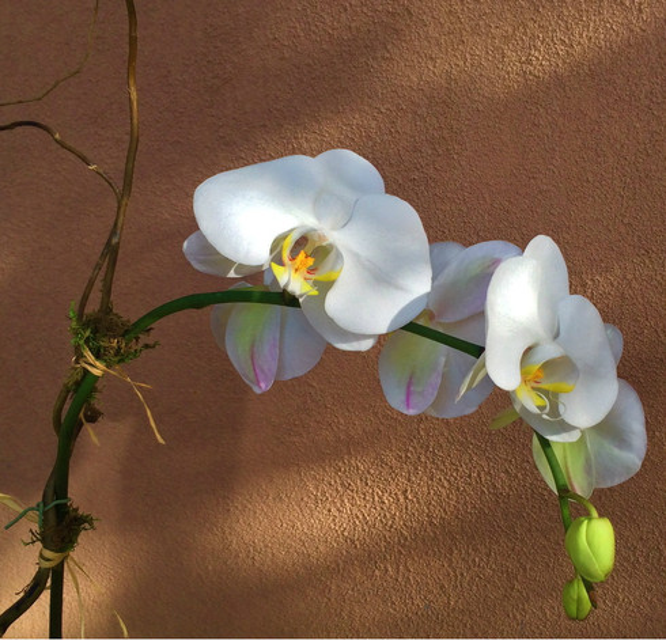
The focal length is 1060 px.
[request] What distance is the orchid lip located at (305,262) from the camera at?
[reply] 417 mm
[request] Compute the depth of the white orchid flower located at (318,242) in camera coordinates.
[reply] 429 mm
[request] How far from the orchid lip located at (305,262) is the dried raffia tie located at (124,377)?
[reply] 99 mm
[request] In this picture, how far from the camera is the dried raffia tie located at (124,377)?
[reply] 454 mm
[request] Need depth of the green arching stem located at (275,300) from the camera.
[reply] 426 mm
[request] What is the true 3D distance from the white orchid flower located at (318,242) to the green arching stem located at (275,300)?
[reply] 30 mm
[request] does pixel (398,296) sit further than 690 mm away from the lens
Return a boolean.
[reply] false
